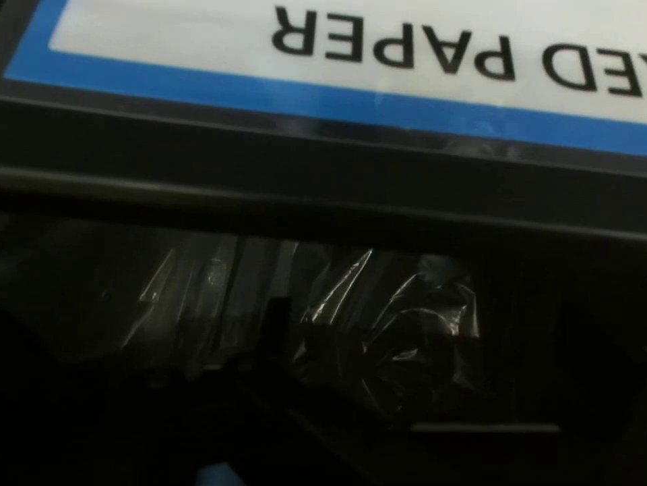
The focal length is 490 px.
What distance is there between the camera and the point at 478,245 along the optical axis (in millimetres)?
119

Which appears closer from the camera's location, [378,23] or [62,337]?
[378,23]

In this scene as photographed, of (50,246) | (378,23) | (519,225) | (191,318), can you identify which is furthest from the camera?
(191,318)

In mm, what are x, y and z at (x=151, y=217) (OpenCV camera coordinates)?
(-41, -6, 118)

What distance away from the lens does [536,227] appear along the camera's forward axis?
0.377 ft

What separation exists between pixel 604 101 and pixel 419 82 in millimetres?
51

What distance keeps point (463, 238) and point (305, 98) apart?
0.052m

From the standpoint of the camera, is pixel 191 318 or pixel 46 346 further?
pixel 191 318

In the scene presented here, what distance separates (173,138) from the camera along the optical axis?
11.5 centimetres

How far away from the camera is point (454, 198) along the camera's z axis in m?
0.116

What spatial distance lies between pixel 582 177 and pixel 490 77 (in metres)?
0.036

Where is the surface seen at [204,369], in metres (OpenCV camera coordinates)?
(-0.110, 0.117, 0.457)

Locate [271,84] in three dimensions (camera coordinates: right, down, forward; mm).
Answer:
(-13, -40, 124)

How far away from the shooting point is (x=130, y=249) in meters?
0.317

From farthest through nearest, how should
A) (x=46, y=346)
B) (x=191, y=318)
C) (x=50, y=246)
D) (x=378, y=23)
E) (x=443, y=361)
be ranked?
(x=443, y=361)
(x=191, y=318)
(x=46, y=346)
(x=50, y=246)
(x=378, y=23)

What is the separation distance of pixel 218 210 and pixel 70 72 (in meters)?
0.049

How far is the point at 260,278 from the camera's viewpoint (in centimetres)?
49.1

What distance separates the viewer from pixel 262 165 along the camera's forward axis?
0.114 metres

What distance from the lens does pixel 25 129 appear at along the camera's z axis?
0.112 m

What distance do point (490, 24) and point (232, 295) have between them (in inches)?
14.91

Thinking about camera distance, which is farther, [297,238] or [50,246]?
[50,246]

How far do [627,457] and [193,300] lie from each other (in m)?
0.401

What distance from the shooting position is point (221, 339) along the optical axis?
46.7 centimetres
